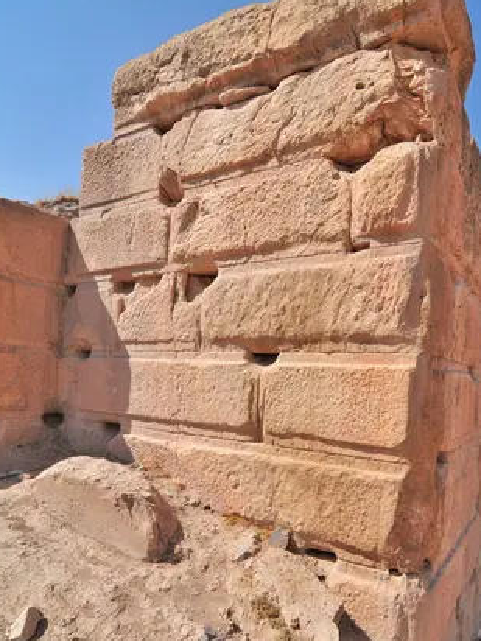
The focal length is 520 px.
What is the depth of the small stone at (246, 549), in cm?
256.4
